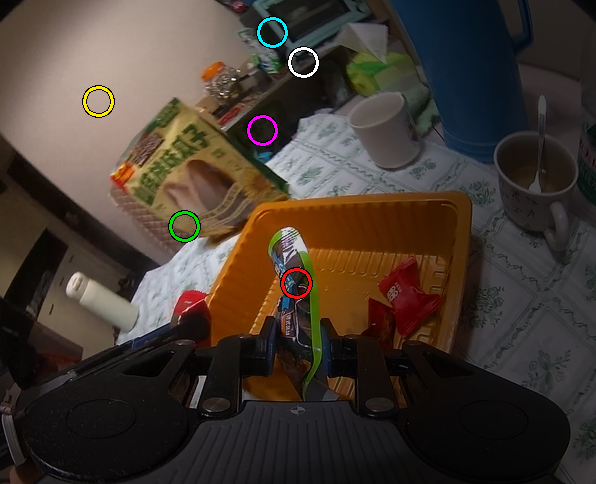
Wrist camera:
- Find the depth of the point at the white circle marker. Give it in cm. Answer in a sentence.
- It's roughly 86.0 centimetres from the lens.
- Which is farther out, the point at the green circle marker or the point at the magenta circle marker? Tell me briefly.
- the point at the magenta circle marker
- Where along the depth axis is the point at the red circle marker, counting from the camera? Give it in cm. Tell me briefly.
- Maybe 13.5 centimetres.
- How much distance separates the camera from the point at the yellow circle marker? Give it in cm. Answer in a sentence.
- It's 87.5 centimetres away.
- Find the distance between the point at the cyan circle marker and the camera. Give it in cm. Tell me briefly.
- Around 81.8 centimetres.
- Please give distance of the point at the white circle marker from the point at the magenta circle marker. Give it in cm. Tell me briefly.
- Roughly 44.1 centimetres in a straight line.
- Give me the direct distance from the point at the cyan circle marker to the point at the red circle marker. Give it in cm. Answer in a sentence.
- They're about 112.6 centimetres apart.
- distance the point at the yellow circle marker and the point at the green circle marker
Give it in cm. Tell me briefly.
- roughly 103.9 centimetres
